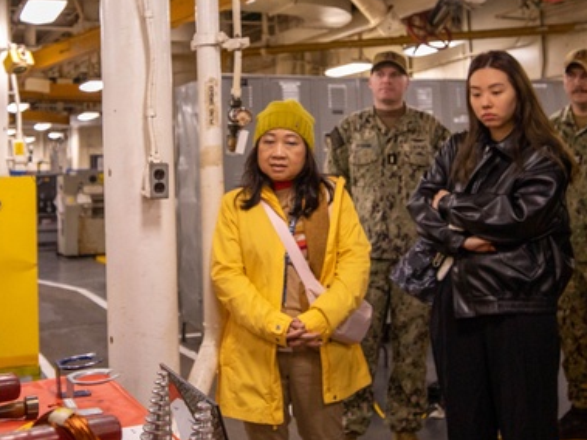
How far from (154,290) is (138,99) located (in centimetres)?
87

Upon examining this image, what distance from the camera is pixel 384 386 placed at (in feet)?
18.1

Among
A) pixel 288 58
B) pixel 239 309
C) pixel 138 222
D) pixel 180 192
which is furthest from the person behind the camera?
pixel 288 58

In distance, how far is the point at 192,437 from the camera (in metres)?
1.60

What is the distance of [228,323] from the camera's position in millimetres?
2747

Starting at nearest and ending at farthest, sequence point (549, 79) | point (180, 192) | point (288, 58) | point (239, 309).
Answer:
point (239, 309) < point (180, 192) < point (549, 79) < point (288, 58)

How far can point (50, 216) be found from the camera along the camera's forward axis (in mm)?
19955

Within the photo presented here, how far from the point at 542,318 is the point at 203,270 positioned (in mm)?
2325

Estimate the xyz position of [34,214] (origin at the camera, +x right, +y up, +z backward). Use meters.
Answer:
(-1.83, 0.04, -5.87)

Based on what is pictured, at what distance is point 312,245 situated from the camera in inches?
110

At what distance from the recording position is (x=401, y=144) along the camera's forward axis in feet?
13.5

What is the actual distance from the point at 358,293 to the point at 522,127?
0.79 metres

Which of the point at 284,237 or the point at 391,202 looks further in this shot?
the point at 391,202

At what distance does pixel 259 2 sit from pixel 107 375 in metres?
7.79

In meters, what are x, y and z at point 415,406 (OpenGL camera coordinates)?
(0.62, -0.95, -4.07)

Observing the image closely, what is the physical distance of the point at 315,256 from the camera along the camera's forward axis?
278 cm

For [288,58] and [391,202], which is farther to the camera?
[288,58]

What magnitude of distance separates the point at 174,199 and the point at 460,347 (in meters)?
1.64

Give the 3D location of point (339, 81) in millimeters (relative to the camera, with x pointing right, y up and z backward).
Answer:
(412, 1202, -7082)

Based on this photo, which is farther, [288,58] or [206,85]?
[288,58]

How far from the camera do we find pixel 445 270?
9.18ft

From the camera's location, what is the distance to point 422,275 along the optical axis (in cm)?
290

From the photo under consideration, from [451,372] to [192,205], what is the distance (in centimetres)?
407
